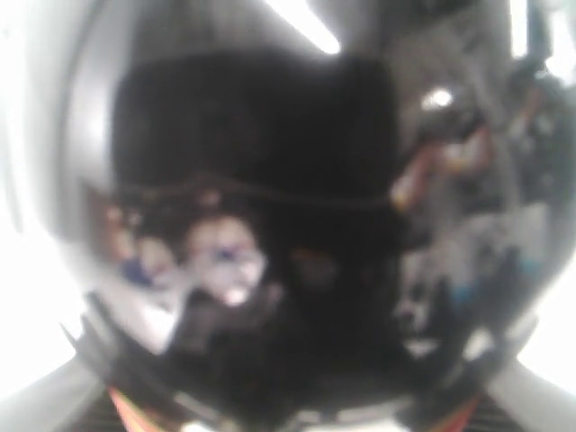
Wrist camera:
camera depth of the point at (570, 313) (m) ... 0.283
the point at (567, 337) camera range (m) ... 0.270
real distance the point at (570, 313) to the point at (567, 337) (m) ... 0.020
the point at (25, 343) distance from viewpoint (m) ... 0.304
